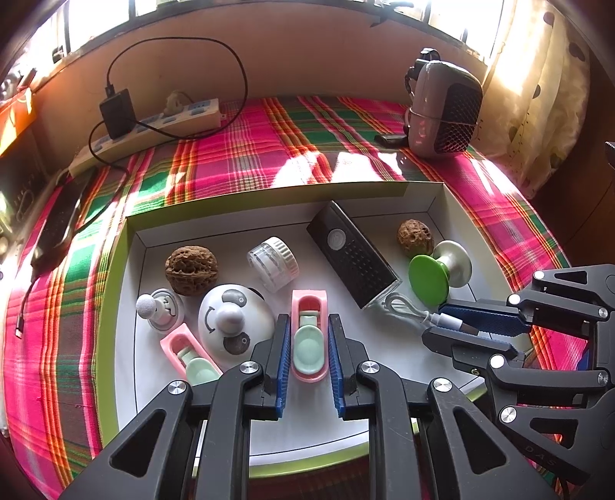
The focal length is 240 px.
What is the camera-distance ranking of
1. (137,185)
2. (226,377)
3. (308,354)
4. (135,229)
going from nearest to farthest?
1. (226,377)
2. (308,354)
3. (135,229)
4. (137,185)

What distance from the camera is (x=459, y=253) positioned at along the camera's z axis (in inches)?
4.99

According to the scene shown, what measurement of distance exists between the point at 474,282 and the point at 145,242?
0.25m

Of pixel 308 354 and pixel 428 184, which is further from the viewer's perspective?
pixel 428 184

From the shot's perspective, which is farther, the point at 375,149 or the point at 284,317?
the point at 375,149

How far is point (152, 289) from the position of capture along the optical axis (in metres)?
0.13

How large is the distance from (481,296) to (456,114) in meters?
0.21

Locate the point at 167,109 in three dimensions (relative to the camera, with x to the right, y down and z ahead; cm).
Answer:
(-20.1, -21.8, 24.5)

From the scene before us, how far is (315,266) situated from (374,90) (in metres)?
0.45

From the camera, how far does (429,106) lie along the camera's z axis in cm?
19.4

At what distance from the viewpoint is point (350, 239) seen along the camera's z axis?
0.13 metres

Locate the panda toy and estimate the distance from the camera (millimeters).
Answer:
[231,323], 105 millimeters

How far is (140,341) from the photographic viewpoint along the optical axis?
112 mm

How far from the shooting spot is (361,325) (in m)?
0.13

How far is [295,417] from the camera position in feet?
0.33

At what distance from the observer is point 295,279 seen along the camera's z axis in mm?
146

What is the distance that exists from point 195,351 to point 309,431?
0.07m

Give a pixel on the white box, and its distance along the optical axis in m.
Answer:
(131, 269), 0.124 m

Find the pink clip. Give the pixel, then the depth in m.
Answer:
(308,339), 0.103 m

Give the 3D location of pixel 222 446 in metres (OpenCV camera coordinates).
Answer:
(-0.022, 0.047, 0.044)
